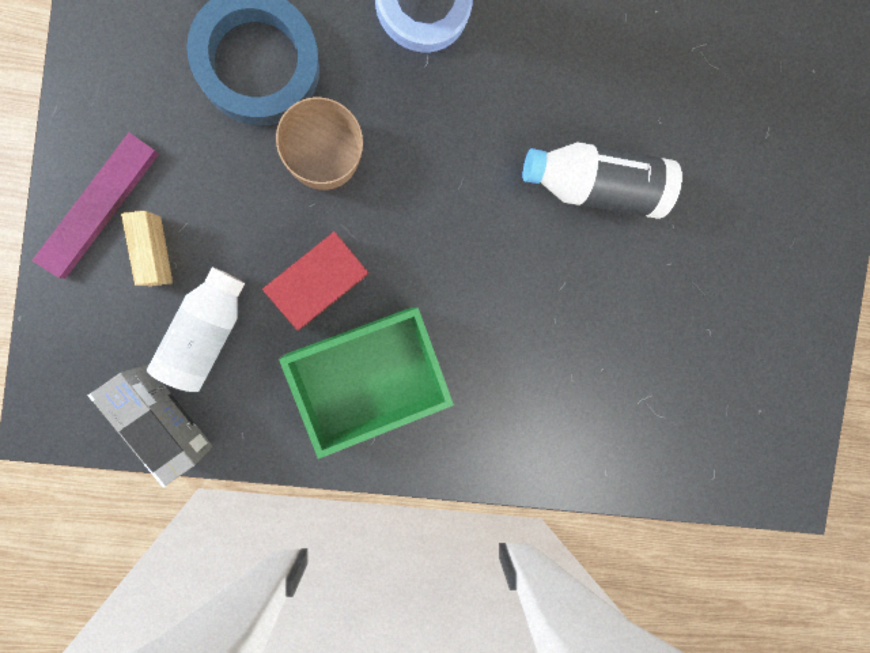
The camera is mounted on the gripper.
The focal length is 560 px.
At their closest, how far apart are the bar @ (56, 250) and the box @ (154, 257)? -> 2.0 centimetres
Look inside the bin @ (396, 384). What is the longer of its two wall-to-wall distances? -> 11.6 centimetres
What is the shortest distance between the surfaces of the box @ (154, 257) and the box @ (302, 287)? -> 8.5 centimetres
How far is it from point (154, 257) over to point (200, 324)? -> 6.8 centimetres
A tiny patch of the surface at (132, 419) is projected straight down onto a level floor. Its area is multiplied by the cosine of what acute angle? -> 0 degrees
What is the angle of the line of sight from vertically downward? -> 9 degrees
